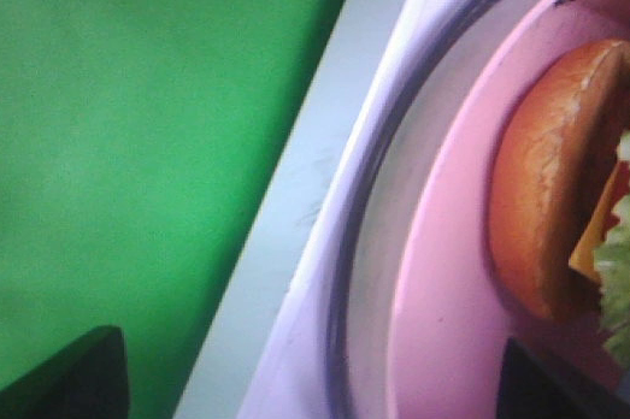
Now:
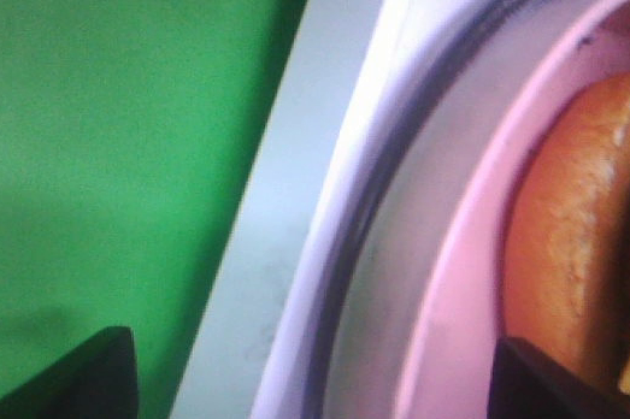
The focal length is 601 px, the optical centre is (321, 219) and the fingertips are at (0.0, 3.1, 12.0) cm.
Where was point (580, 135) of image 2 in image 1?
[557, 82]
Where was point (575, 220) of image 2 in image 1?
[546, 141]
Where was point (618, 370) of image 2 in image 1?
[569, 252]
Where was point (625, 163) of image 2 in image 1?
[589, 103]
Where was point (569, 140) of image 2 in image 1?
[548, 85]
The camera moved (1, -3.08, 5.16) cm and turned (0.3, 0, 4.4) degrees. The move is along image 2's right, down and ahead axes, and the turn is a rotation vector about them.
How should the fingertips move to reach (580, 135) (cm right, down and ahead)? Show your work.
Same point in image 1: (557, 82)
Lens distortion: small
Corrected for the turn = (557, 82) rotated by (-0.3, 0, -4.4) degrees = (546, 68)
Parallax in y = 68 - 135 = -67 px
Pixels from centre = 68 - 219 = -151 px
Depth = (focal length · move down - pixels from centre · move ahead) / parallax = (601 · (-3.08) - (-151) · 5.16) / (-67) = (-1851.08 - (-779.16)) / (-67) = -1071.92 / (-67) = 16.0 cm
Right of the camera = (x - centre x) · depth / focal length = (580 - 321) · 16.0 / 601 = 6.9 cm
Down from the camera = (y - centre y) · depth / focal length = (135 - 219) · 16.0 / 601 = -2.2 cm
From the fingertips = (right, down, depth) - fingertips = (6.9, -2.2, 16.0) - (0.0, 3.1, 12.0) = (6.9, -5.3, 4.0) cm
Is that point where the fingertips would close? no
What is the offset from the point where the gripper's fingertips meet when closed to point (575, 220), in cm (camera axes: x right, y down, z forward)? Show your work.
Same point in image 1: (546, 141)
Lens distortion: small
Corrected for the turn = (546, 141) rotated by (-0.3, 0, -4.4) degrees = (539, 127)
Parallax in y = 127 - 220 = -93 px
Pixels from centre = 127 - 219 = -92 px
Depth = (focal length · move down - pixels from centre · move ahead) / parallax = (601 · (-3.08) - (-92) · 5.16) / (-93) = (-1851.08 - (-474.72)) / (-93) = -1376.36 / (-93) = 14.8 cm
Right of the camera = (x - centre x) · depth / focal length = (575 - 321) · 14.8 / 601 = 6.3 cm
Down from the camera = (y - centre y) · depth / focal length = (220 - 219) · 14.8 / 601 = 0.0 cm
From the fingertips = (right, down, depth) - fingertips = (6.3, 0.0, 14.8) - (0.0, 3.1, 12.0) = (6.3, -3.1, 2.8) cm
Is that point where the fingertips would close? no
